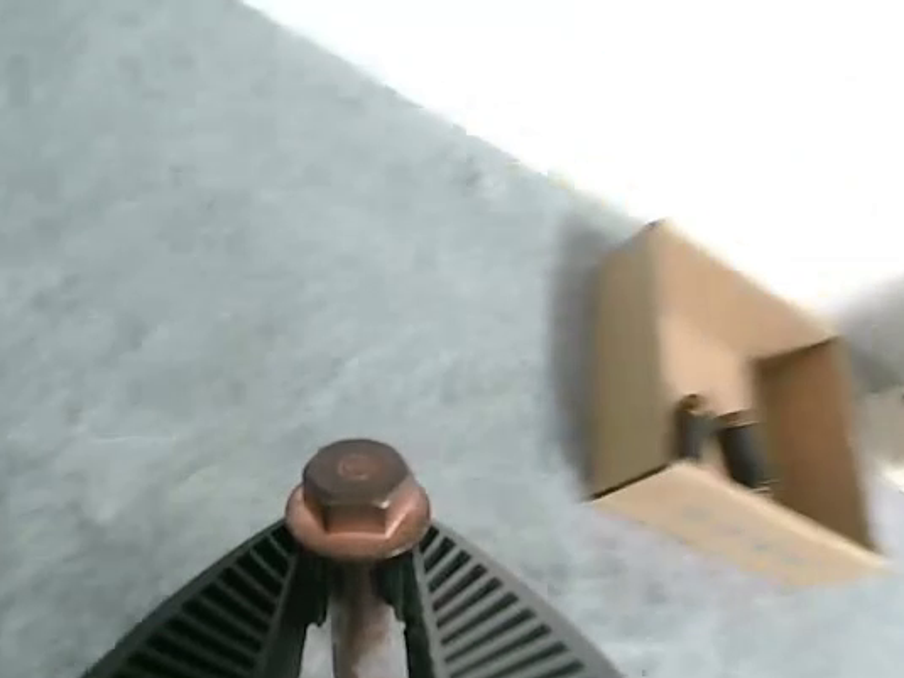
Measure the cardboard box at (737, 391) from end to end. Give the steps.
Physical size ≈ 16.1 cm
Endpoints: (737, 273), (737, 563)
Size in pixels = 563 - 273 = 290 px
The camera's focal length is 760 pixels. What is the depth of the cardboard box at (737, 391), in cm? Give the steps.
Depth = focal length × physical size / size in pixels = 760 × 16.1 / 290 = 42.2 cm
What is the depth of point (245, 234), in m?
0.327
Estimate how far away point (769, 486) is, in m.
0.449
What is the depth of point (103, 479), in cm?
25.3
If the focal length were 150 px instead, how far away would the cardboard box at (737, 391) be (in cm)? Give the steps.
Depth = focal length × physical size / size in pixels = 150 × 16.1 / 290 = 8.3 cm
